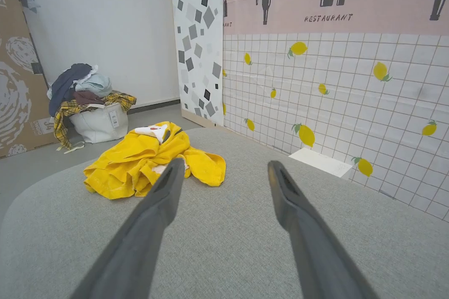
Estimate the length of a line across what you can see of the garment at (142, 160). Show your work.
Actual size: about 23.0 cm
Opposite edges: (85, 168), (205, 152)
Apparent size = sqrt((205 - 85)^2 + (168 - 152)^2) = 121 px
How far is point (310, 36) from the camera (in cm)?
78.4
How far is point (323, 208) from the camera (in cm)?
30.2
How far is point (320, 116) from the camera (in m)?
0.85
